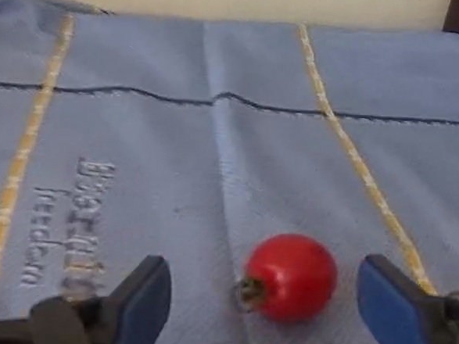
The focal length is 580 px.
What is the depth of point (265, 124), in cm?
29.1
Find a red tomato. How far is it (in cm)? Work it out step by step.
Position in the image: (289, 276)
Edge pixels: (266, 319), (312, 238)
Apparent size = √((312 − 266)² + (319 − 238)²) = 93 px
Actual size ≈ 3.0 cm
Depth = focal length × actual size / apparent size = 580 × 3.0 / 93 = 18.7 cm
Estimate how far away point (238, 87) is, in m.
0.321
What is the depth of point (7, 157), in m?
0.229
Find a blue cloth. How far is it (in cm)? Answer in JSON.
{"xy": [141, 143], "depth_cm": 25.9}
